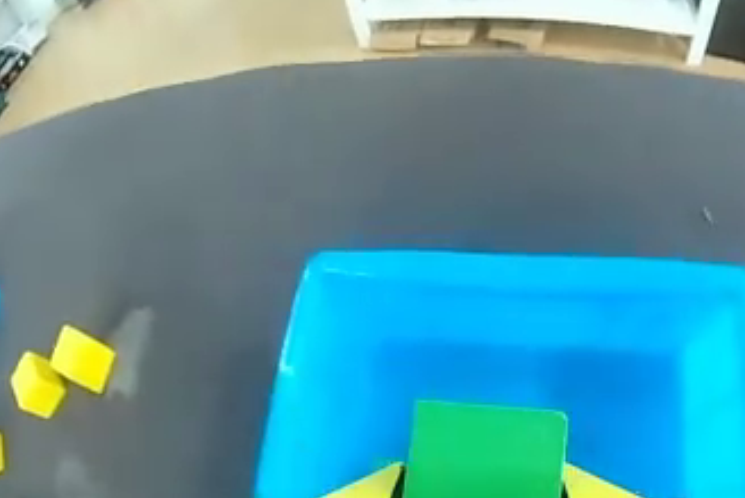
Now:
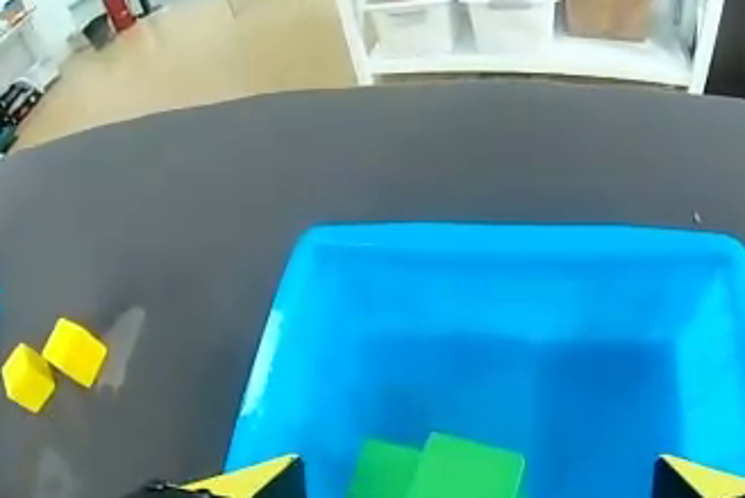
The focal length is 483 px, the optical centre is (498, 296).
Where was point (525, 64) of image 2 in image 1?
[525, 10]
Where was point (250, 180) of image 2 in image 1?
[248, 168]
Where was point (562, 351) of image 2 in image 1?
[567, 360]
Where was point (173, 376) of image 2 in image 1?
[185, 380]
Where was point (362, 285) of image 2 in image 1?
[371, 306]
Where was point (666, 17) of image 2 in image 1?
out of view
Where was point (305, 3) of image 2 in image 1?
out of view
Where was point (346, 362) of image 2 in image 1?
[358, 373]
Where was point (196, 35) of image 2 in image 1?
out of view
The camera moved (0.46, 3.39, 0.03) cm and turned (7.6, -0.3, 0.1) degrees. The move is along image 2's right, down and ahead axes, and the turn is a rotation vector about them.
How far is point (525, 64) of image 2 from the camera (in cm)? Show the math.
Same point in image 1: (525, 10)
Lens distortion: too large to triangulate
Depth ~ 134.9 cm
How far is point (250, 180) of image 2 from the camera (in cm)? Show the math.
Same point in image 1: (248, 168)
Lens distortion: too large to triangulate
Depth ~ 30.4 cm
